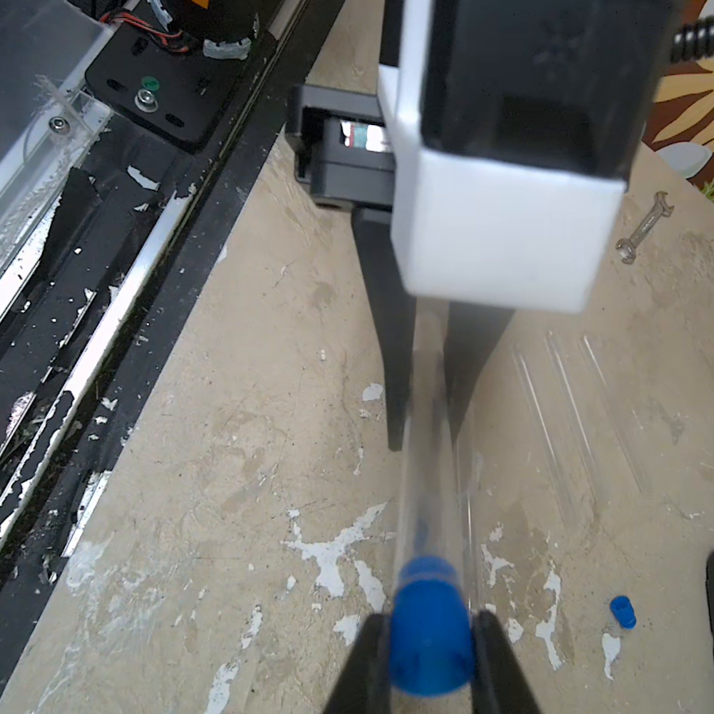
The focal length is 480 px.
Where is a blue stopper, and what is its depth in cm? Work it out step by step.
Location: (432, 632)
Endpoints: (390, 626), (470, 626)
Span in pixels = 470 - 390 = 80 px
True span ≈ 1.4 cm
Distance = focal length * true span / span in pixels = 480 * 1.4 / 80 = 8.4 cm
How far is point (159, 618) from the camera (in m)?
0.251
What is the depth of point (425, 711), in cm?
30.4
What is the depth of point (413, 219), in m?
0.070
